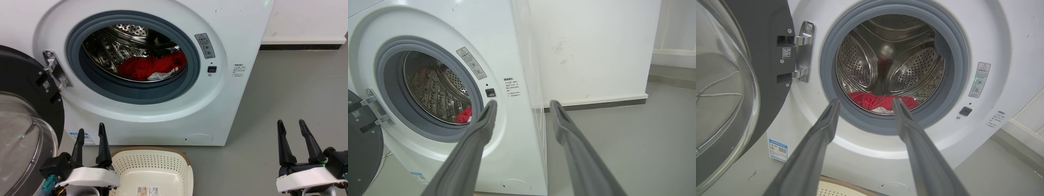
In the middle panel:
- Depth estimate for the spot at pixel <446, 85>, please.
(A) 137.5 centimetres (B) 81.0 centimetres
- B
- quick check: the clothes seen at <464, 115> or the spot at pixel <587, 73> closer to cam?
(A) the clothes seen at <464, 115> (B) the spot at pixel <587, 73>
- A
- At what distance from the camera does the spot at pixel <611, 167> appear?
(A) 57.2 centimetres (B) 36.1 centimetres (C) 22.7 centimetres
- A
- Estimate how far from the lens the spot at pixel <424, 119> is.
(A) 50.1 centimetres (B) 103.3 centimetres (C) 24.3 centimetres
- A
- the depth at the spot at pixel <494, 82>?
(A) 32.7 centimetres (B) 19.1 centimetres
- A
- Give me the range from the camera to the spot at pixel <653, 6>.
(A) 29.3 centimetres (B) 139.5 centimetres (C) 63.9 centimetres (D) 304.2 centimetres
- C
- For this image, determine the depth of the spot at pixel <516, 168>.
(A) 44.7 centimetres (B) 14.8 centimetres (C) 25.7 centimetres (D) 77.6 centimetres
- A
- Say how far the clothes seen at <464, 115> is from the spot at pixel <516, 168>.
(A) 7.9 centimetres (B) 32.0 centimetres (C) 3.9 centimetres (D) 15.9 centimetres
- B
